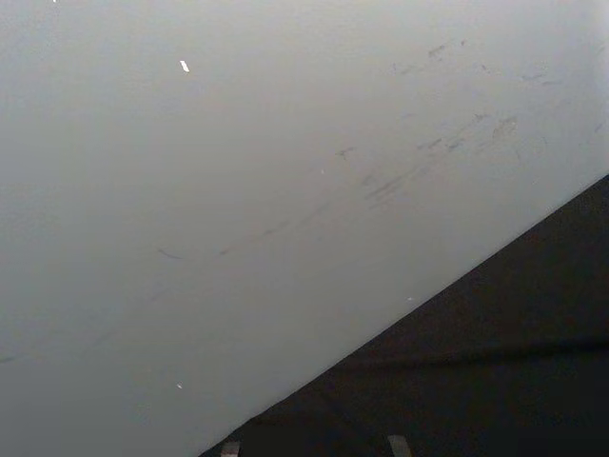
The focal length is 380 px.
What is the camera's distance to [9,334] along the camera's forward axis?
1.002ft

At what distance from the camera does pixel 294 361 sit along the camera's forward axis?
1.306 feet

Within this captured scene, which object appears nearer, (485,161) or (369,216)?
(369,216)

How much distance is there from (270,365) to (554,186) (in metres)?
0.45

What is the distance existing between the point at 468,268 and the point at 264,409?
296 mm

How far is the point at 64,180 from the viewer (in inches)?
12.20

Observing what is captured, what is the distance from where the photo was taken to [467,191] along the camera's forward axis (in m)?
0.46

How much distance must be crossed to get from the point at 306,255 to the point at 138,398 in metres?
0.21

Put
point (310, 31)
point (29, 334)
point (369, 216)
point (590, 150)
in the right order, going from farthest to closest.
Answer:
point (590, 150)
point (369, 216)
point (310, 31)
point (29, 334)

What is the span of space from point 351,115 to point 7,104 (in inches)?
11.94

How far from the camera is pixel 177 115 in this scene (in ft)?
1.10

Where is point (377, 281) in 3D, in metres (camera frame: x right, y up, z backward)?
(0.081, -0.066, -0.427)

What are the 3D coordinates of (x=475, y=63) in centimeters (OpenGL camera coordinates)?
(20.5, 19.3, -45.1)

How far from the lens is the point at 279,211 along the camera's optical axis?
37.9 centimetres

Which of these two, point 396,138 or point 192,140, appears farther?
point 396,138

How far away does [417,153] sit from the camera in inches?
17.00

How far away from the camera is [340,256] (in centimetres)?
40.8

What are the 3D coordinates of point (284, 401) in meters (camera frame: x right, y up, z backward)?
(-0.021, -0.174, -0.364)

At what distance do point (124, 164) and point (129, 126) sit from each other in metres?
0.03

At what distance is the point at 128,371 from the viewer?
34.1cm

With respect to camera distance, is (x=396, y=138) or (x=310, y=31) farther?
(x=396, y=138)

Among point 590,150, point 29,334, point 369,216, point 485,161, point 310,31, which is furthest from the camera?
point 590,150

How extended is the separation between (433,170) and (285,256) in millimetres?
204
